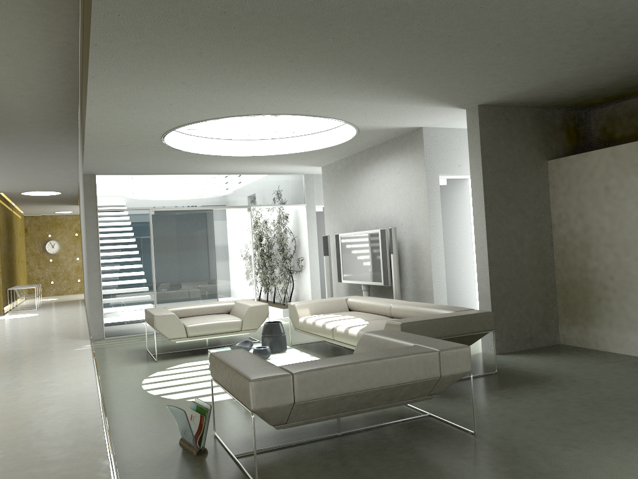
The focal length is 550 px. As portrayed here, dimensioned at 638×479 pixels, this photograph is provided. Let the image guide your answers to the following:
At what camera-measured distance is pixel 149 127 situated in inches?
240

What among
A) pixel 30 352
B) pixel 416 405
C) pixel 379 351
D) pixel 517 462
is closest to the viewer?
pixel 517 462

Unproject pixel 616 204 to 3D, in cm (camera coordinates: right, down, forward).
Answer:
(300, -35, 557)

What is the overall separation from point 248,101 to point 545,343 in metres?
4.19

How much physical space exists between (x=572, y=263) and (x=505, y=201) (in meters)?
1.01

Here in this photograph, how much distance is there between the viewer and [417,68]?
182 inches

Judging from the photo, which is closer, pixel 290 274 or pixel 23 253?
pixel 290 274

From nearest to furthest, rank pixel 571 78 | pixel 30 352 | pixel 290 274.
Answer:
pixel 571 78, pixel 30 352, pixel 290 274

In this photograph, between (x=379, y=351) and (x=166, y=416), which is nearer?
(x=379, y=351)

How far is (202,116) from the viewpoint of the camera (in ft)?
18.8

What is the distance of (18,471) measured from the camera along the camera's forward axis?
134 inches

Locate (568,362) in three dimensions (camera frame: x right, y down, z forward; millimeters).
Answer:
(2438, 1196, 5398)

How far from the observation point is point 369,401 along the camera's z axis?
335 centimetres

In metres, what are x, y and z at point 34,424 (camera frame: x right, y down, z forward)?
(-2.26, 1.47, 4.39)

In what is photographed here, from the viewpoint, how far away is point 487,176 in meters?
6.00

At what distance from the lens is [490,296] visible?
5.95 metres

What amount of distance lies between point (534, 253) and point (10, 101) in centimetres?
655

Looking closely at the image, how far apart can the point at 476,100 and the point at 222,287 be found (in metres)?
5.75

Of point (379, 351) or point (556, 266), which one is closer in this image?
point (379, 351)

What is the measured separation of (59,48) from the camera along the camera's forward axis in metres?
5.24

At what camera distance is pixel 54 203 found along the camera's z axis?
1844 cm

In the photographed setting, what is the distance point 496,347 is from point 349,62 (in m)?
3.44

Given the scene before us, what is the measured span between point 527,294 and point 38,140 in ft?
25.6
